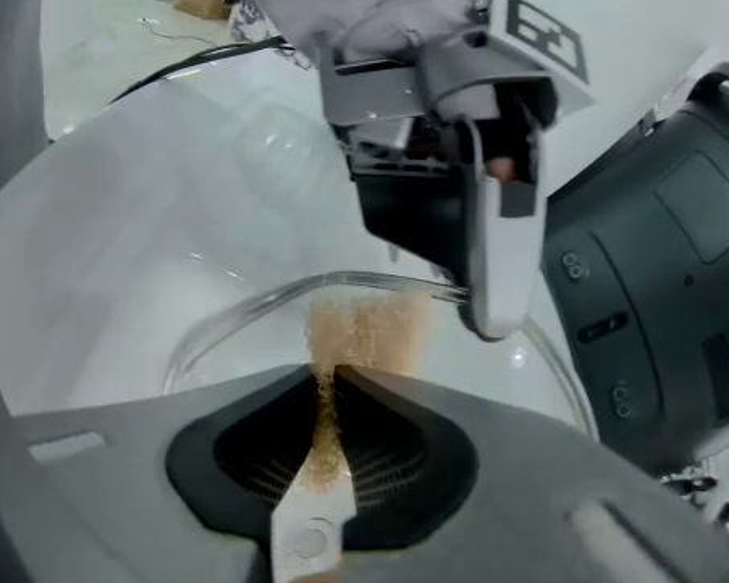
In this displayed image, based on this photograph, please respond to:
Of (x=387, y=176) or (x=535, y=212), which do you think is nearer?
(x=535, y=212)

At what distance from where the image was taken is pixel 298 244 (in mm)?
212

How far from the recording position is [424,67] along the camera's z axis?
0.300ft

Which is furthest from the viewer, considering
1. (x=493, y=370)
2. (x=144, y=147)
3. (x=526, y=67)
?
(x=493, y=370)

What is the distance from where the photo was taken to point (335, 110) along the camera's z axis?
104 mm

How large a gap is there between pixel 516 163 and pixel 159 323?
25.6 centimetres

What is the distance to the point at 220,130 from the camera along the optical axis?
0.163m

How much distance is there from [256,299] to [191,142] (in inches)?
5.87

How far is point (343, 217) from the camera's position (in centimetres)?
23.6

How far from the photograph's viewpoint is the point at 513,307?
0.413 feet

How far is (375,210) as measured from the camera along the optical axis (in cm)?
15.0

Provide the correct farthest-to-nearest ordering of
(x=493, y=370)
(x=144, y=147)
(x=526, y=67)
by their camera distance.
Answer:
(x=493, y=370), (x=144, y=147), (x=526, y=67)

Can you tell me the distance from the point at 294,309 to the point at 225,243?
0.083m

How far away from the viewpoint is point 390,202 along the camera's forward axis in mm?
145

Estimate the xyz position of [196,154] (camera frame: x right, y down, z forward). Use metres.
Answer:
(-0.141, -0.112, 0.154)

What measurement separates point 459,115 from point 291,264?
17.1 cm

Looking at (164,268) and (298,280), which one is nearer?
(164,268)

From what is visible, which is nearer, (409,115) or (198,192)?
(409,115)

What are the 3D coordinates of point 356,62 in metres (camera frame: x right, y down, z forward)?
(-0.001, -0.128, 0.100)

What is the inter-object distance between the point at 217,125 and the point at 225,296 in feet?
0.511

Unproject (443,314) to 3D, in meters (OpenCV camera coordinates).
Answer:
(0.091, 0.027, 0.282)

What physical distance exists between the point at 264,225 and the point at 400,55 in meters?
0.164

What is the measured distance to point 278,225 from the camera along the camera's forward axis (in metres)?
0.201
